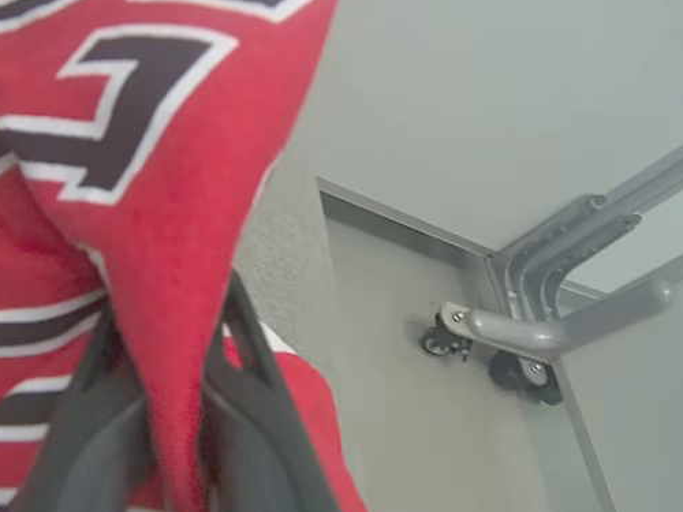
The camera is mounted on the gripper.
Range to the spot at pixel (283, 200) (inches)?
13.6 in
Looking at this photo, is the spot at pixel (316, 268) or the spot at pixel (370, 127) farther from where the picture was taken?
the spot at pixel (370, 127)
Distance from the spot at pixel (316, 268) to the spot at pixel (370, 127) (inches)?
20.2 in
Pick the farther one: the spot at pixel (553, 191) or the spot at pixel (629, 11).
the spot at pixel (553, 191)
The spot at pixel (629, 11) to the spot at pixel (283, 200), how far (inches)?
21.3 in
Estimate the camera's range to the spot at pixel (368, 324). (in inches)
34.6 in
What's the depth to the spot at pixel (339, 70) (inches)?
29.3 in
